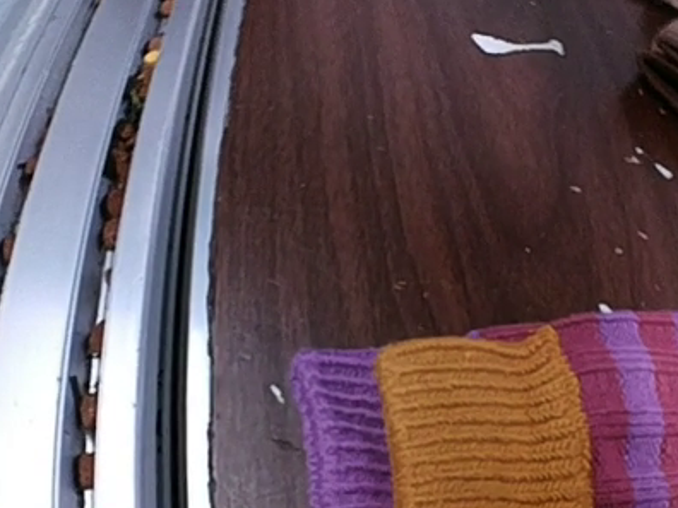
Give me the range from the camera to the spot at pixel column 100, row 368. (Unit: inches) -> approximately 4.7 in
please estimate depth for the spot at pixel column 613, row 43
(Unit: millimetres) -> approximately 186 mm
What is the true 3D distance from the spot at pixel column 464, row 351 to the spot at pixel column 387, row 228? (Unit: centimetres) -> approximately 4.3 cm
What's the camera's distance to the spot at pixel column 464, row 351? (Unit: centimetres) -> approximately 10.6 cm
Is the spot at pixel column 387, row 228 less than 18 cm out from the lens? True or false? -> true
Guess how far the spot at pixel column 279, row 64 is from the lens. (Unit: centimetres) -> approximately 17.2 cm
